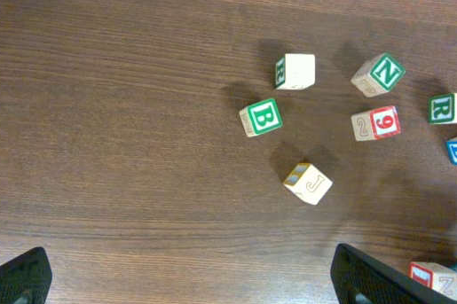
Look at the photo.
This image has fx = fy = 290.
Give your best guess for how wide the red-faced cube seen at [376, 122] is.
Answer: 2.9 centimeters
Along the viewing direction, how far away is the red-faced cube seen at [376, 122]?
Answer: 29.4 centimeters
